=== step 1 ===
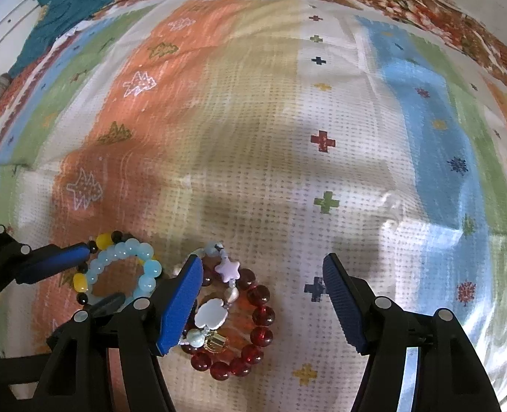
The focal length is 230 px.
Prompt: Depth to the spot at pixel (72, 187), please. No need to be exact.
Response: 6 in.

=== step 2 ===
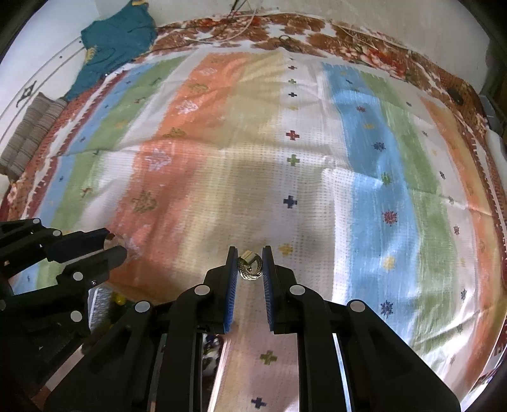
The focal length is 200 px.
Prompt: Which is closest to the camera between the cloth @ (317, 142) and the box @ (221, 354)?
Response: The box.

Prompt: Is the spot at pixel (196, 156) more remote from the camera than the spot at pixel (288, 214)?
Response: Yes.

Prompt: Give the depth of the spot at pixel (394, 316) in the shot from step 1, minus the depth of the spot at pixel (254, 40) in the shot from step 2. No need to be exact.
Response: -16 in.

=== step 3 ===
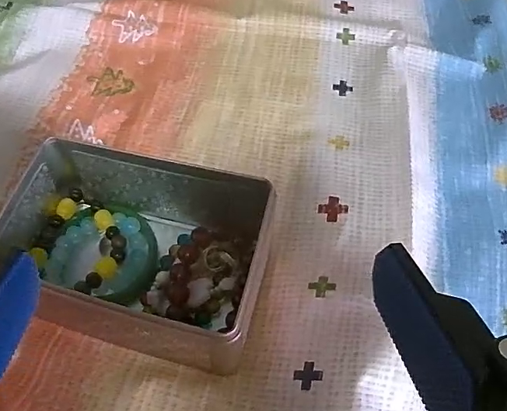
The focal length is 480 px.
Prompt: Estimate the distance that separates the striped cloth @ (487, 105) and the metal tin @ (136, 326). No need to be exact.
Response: 13 in.

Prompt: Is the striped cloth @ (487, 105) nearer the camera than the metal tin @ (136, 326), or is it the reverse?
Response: The metal tin.

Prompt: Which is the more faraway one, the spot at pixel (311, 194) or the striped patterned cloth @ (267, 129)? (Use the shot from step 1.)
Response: The striped patterned cloth @ (267, 129).

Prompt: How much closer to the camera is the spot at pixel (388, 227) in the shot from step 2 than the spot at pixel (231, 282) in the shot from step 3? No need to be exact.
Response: 3 in.

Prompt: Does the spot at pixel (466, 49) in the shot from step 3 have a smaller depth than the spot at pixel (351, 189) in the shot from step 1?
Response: No.

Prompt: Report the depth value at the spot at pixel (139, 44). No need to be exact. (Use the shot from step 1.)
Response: 9 in.

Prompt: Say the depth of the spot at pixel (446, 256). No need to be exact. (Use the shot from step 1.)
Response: 5 in.

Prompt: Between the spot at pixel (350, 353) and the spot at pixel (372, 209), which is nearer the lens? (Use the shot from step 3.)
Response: The spot at pixel (350, 353).

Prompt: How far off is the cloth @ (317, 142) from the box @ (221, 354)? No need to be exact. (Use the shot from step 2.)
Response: 12 in.

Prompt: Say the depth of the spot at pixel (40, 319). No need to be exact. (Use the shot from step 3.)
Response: 11 in.

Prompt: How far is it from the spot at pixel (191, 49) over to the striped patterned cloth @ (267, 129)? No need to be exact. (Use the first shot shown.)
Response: 6 in.

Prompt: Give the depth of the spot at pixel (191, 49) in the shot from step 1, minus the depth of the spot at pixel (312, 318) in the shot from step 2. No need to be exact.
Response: 6 in.

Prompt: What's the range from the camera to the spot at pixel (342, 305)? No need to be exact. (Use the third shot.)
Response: 11 in.

